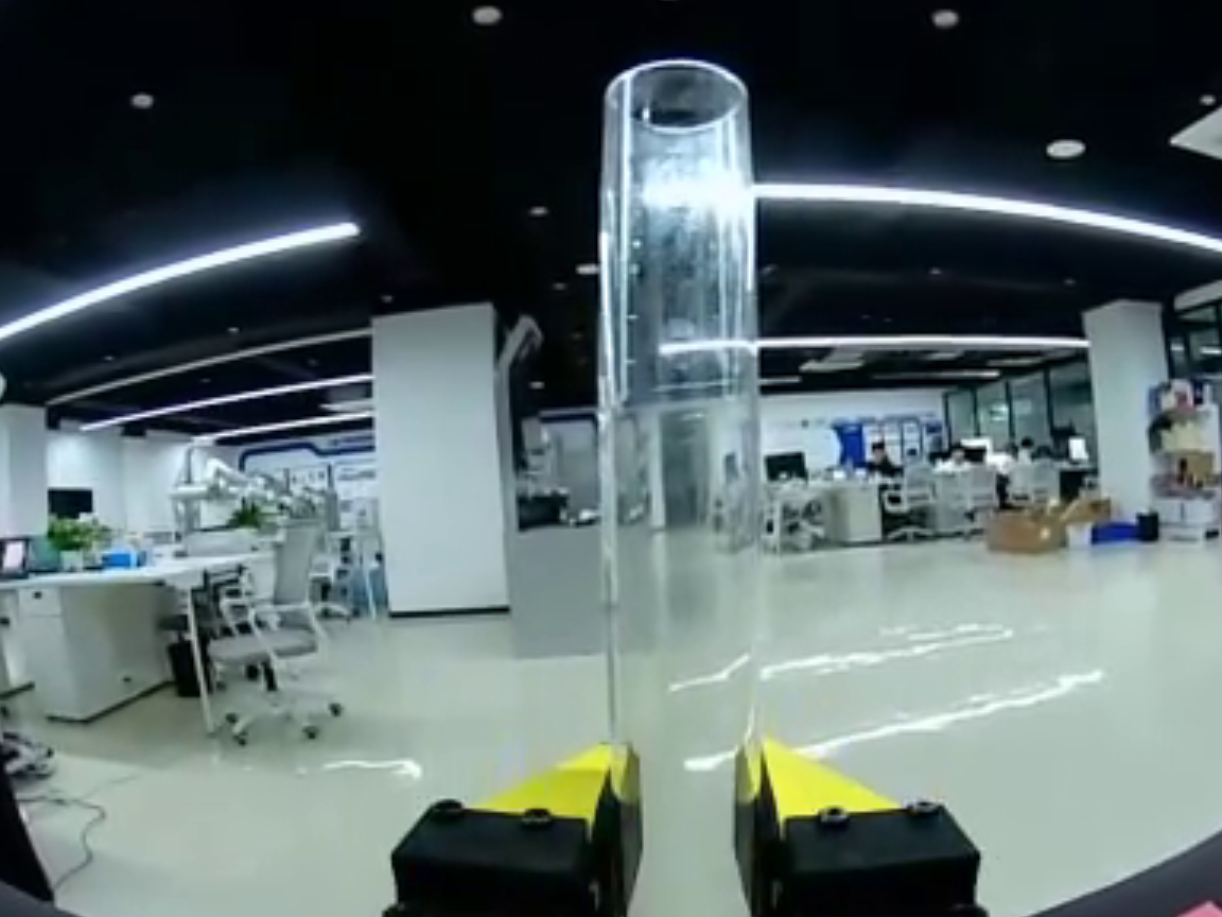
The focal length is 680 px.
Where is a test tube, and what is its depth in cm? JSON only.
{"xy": [679, 447], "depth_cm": 9.2}
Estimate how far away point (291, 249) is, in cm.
364.0
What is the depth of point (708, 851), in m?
0.09
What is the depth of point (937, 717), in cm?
238.1
